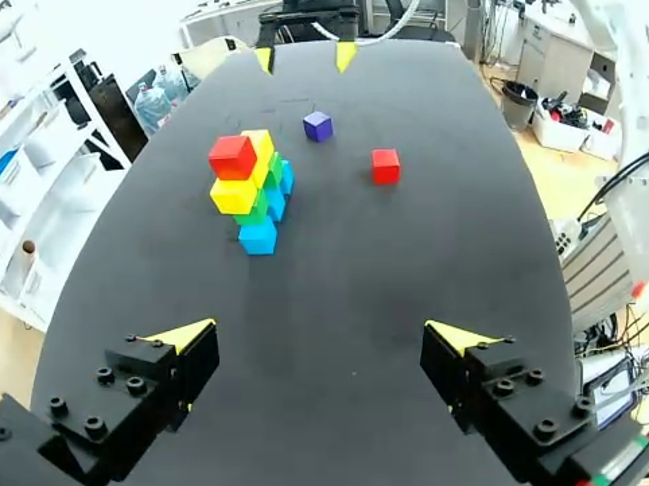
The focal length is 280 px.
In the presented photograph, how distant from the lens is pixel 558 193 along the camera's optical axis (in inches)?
46.71

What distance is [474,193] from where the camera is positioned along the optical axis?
31.4 cm

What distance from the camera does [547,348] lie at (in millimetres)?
202

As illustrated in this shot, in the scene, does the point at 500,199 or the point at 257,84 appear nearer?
the point at 500,199

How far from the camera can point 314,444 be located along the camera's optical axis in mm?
195

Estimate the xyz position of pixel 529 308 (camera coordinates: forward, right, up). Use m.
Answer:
(0.228, 0.208, -0.071)

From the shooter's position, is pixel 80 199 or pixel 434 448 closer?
pixel 434 448

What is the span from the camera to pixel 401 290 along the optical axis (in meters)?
0.26

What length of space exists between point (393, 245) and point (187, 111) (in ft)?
1.74

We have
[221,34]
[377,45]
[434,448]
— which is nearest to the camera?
[434,448]

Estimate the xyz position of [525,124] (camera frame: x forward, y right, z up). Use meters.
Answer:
(1.436, 1.372, 0.767)

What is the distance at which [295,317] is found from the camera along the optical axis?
0.26 m

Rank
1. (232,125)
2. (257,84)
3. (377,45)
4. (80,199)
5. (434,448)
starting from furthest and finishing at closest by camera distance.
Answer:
(80,199) > (377,45) > (257,84) > (232,125) > (434,448)

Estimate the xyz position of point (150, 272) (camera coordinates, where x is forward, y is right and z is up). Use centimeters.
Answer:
(30.8, -21.9, -4.1)

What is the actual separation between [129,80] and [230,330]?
2618 mm

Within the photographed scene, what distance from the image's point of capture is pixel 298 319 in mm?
261

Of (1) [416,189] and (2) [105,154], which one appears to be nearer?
(1) [416,189]

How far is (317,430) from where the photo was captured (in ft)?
0.67

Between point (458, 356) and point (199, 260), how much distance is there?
299 mm

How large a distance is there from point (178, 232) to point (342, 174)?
22.8 centimetres

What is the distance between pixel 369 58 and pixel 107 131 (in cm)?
158.1

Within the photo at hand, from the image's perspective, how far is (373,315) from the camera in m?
0.25

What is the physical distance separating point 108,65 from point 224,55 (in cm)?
114.3
